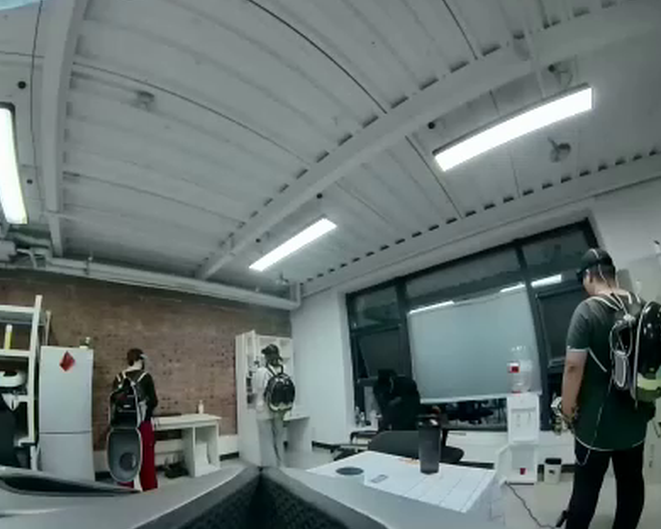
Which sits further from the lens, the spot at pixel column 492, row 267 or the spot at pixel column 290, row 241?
The spot at pixel column 492, row 267.
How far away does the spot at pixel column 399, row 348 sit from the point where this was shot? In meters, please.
3.57 metres.
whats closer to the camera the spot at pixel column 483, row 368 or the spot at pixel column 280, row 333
The spot at pixel column 483, row 368.
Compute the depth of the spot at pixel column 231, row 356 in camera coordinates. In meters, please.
3.43 metres.
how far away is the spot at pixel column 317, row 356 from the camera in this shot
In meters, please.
3.96 metres.
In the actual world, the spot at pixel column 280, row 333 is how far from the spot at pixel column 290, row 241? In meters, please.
2.32 metres.
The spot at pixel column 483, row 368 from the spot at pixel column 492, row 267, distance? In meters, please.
1.23 metres.
